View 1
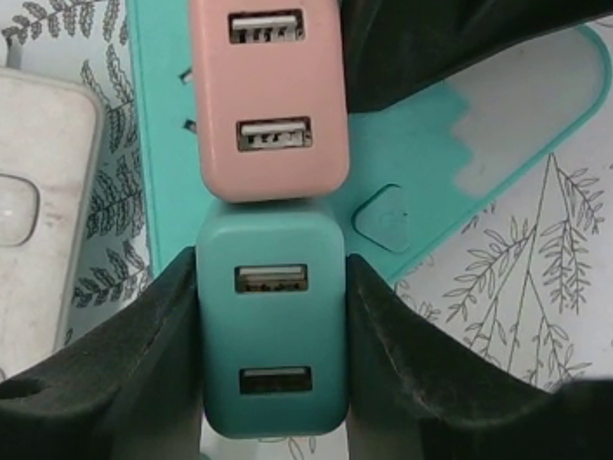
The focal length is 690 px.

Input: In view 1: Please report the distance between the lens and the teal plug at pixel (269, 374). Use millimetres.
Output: roughly 120 mm
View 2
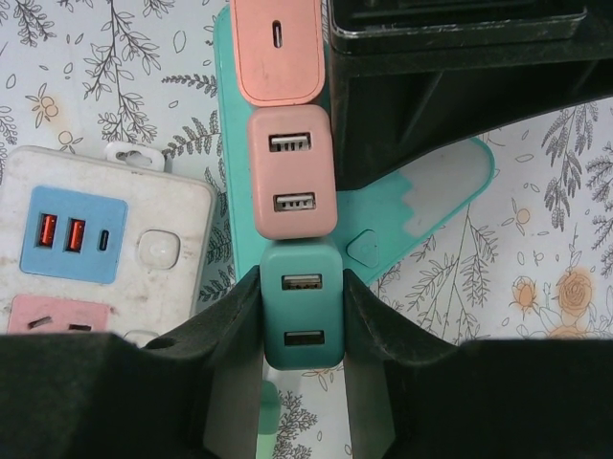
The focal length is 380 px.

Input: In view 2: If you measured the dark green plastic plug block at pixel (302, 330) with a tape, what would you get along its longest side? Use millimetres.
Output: roughly 41 mm
